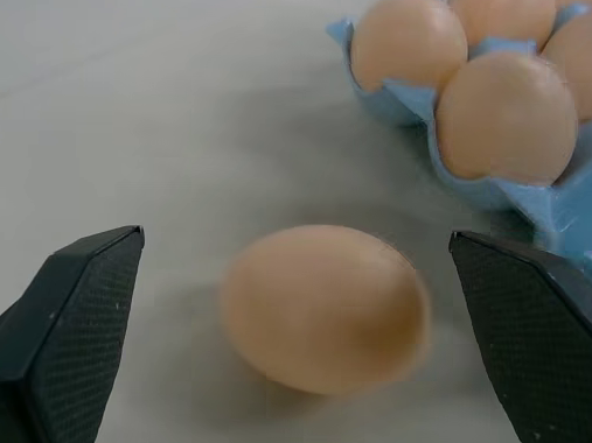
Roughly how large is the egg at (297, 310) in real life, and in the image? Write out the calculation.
Actual size ≈ 4.7 cm
Edge pixels: (222, 310), (429, 310)
Apparent size = 429 − 222 = 207 px
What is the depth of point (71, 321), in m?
0.066
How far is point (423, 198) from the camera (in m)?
0.164
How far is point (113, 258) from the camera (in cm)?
8.4
